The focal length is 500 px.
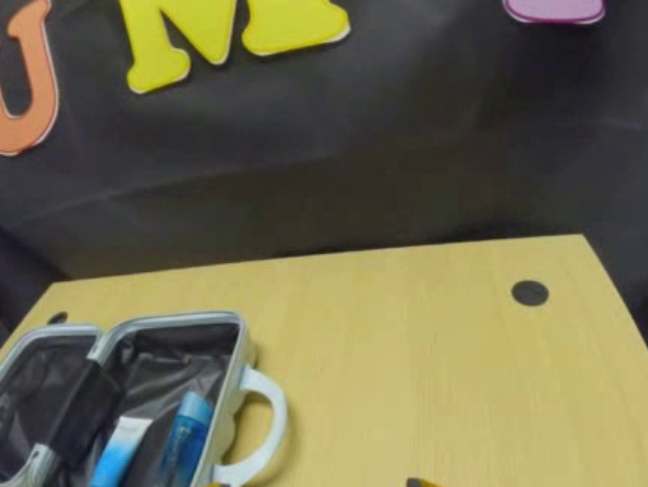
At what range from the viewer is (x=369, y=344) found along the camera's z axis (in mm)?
650

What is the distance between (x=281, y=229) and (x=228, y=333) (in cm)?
29.2

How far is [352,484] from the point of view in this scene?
45.5 cm

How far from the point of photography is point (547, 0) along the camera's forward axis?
1.879ft

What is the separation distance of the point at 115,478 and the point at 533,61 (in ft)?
2.679

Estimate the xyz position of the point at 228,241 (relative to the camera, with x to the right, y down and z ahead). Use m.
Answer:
(-0.170, -0.009, 0.892)

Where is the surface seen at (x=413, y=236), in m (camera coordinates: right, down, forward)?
(0.151, -0.017, 0.835)

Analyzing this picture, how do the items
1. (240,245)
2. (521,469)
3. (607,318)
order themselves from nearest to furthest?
(521,469) < (607,318) < (240,245)

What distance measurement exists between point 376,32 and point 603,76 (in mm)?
339

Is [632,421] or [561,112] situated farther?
[561,112]

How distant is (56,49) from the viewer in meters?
0.717

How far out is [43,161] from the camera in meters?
0.851

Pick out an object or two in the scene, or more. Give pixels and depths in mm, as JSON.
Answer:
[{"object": "light blue tube", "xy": [120, 457], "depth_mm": 480}, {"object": "wooden table", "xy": [434, 389], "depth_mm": 555}, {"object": "blue bottle", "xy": [182, 446], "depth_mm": 464}, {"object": "pale blue suitcase", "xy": [240, 347], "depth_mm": 570}]

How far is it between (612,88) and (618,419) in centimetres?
53.1

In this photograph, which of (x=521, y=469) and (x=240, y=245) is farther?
(x=240, y=245)

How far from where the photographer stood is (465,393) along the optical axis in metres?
0.538

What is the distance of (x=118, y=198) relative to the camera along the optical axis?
2.859 ft

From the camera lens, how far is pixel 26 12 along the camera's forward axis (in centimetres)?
67.8
